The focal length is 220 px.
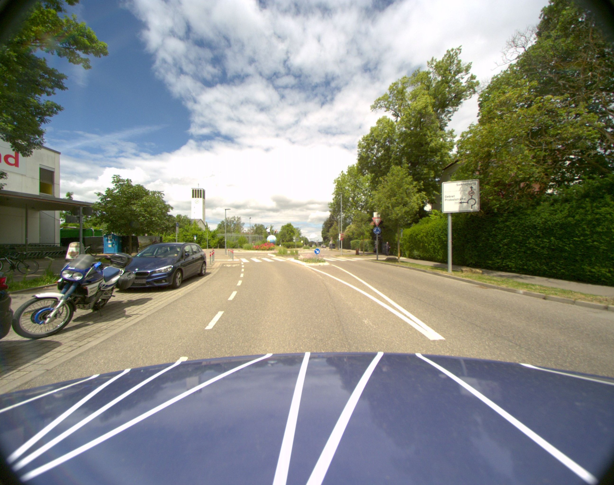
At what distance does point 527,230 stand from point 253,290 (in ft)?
42.1

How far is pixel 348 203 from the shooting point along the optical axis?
63196mm

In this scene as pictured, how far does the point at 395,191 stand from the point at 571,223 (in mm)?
8765

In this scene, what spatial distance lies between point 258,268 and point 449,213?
10.9 meters

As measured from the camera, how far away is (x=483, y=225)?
42.1 feet

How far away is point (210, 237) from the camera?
54.2m

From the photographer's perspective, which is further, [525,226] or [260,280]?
[525,226]

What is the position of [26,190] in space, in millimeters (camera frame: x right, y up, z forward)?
(-24758, 4817, 18929)

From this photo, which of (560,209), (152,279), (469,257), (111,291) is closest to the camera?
(111,291)

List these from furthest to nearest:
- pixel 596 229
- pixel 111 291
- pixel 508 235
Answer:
pixel 508 235 → pixel 596 229 → pixel 111 291

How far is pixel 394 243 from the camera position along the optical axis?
26851 millimetres

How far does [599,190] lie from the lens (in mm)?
7965

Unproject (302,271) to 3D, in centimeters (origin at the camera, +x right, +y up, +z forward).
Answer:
(-30, -149, 1190)

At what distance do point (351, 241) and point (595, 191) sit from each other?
152ft

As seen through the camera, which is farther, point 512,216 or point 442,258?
point 442,258

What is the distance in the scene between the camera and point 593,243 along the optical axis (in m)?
7.86

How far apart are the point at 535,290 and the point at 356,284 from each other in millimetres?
5853

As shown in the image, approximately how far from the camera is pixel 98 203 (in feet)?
56.0

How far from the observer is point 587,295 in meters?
6.68

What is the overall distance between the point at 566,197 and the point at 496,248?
11.7ft

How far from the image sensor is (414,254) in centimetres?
2142

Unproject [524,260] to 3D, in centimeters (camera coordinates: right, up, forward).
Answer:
(1042, -76, 1038)

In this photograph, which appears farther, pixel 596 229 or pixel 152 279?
pixel 596 229
